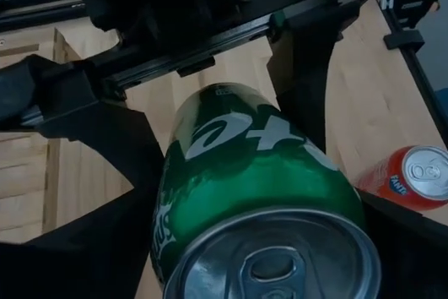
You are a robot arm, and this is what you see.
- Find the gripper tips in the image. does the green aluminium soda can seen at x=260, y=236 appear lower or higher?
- The green aluminium soda can seen at x=260, y=236 is lower in the image.
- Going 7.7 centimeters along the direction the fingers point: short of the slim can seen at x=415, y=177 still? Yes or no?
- Yes
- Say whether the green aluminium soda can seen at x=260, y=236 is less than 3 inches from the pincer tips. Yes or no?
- Yes
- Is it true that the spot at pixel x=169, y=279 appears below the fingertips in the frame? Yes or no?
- Yes.
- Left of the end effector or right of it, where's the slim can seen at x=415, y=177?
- Compared with the jaws, the slim can seen at x=415, y=177 is off to the right.
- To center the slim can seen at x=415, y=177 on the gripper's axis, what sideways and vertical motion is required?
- The in-plane displacement from the gripper axis to the slim can seen at x=415, y=177 amounts to 16.9 centimeters right and 5.8 centimeters down.
